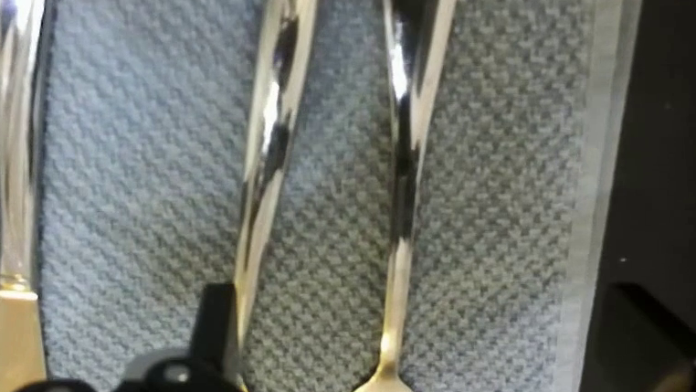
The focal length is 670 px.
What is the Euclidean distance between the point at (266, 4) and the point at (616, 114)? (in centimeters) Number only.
10

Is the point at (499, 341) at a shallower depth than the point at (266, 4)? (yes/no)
no

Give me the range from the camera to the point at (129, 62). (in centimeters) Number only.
16

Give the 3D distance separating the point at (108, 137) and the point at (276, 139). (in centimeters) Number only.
4

